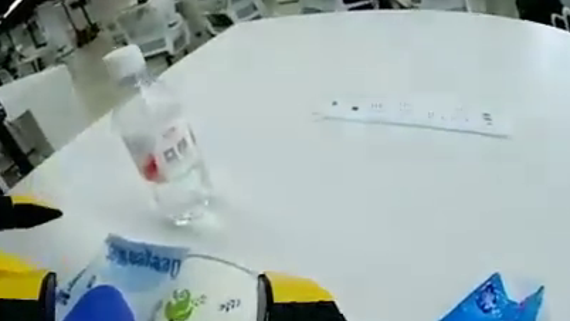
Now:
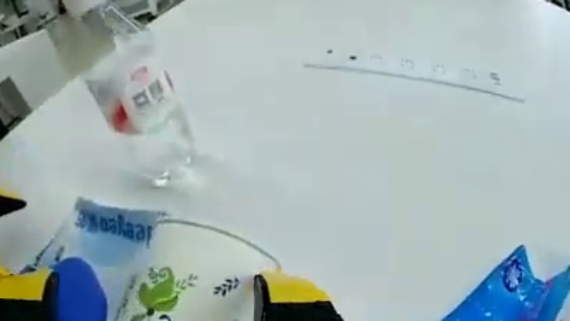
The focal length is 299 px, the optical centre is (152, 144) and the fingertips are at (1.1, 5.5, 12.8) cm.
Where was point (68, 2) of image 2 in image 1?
[109, 65]
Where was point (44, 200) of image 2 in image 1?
[75, 234]
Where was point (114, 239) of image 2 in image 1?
[142, 270]
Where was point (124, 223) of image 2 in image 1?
[151, 257]
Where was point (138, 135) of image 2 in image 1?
[164, 183]
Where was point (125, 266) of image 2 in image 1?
[152, 292]
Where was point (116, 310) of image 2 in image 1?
out of view
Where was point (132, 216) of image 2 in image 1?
[159, 251]
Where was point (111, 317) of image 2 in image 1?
out of view
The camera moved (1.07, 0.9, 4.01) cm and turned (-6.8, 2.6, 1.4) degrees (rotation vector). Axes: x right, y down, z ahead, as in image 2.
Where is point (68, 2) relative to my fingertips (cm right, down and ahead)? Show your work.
Same point in image 1: (109, 65)
Lens distortion: too large to triangulate
Depth ≈ 17.5 cm
Right of the camera ≈ -5.5 cm
Down from the camera ≈ -9.3 cm
Offset = (right, down, depth) - fingertips = (-5.5, -9.3, 17.5) - (1.1, 5.5, 12.8) = (-6.6, -14.8, 4.7) cm
Is that point where the fingertips would close? no
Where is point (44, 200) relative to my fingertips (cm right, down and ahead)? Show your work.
Same point in image 1: (75, 234)
Lens distortion: small
Corrected for the turn = (75, 234) rotated by (6.8, -2.6, -1.4) degrees = (65, 199)
Shift in x = 65 - 44 = 21 px
Pixels from centre = 65 - 152 = -87 px
Depth = (focal length * move right - pixels from centre * move ahead) / shift = (299 * 1.07 - (-87) * 4.01) / 21 = (319.93 - (-348.87)) / 21 = 668.8 / 21 = 31.8 cm
Right of the camera ≈ -12.1 cm
Down from the camera ≈ 6.4 cm
Offset = (right, down, depth) - fingertips = (-12.1, 6.4, 31.8) - (1.1, 5.5, 12.8) = (-13.2, 0.9, 19.0) cm
Is that point where the fingertips would close? no
